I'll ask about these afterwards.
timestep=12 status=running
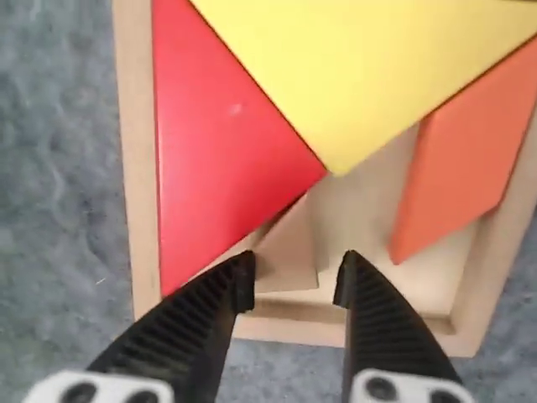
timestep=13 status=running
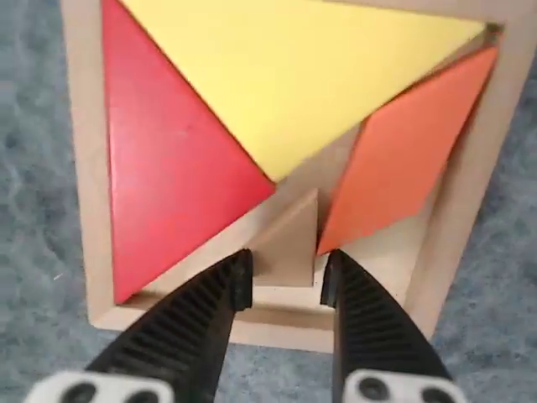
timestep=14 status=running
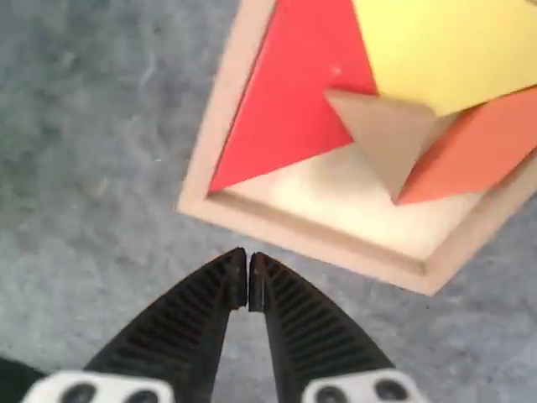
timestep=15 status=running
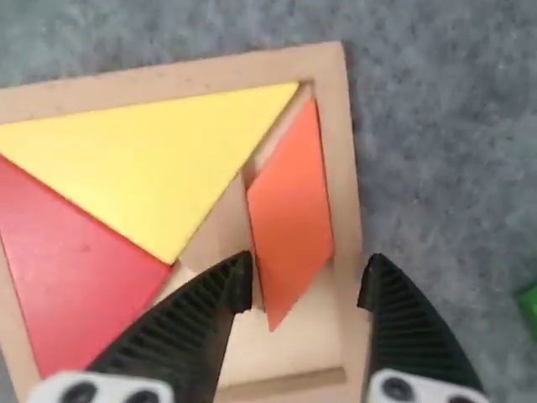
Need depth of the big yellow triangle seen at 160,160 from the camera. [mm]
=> 115 millimeters
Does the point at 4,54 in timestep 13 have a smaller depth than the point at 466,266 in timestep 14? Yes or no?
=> yes
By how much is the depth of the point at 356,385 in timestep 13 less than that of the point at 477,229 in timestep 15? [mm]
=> 61 millimeters
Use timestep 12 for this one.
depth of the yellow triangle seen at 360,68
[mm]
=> 98 millimeters
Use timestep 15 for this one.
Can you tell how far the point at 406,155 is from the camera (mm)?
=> 128 millimeters
